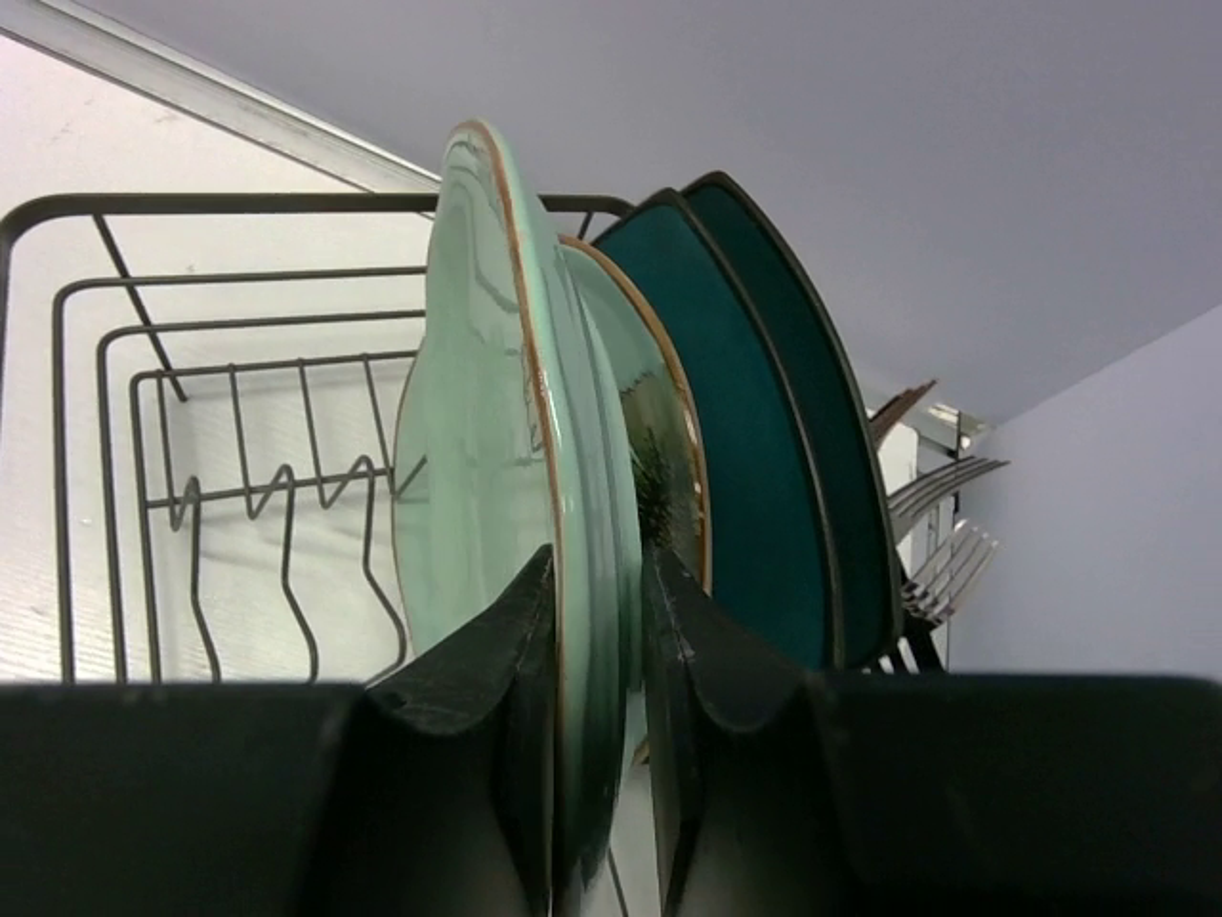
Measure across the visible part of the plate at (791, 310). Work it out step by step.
Real span ≈ 15.8 cm
Edge pixels: (732, 179), (893, 647)
Span in the image = √((893 − 732)² + (647 − 179)²) = 495 px
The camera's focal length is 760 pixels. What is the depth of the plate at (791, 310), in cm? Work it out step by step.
Depth = focal length × real span / span in the image = 760 × 15.8 / 495 = 24.3 cm
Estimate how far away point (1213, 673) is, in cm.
33.5
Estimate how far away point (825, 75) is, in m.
0.350
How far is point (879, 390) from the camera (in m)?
0.524
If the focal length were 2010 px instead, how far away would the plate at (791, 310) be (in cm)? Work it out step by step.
Depth = focal length × real span / span in the image = 2010 × 15.8 / 495 = 64.2 cm
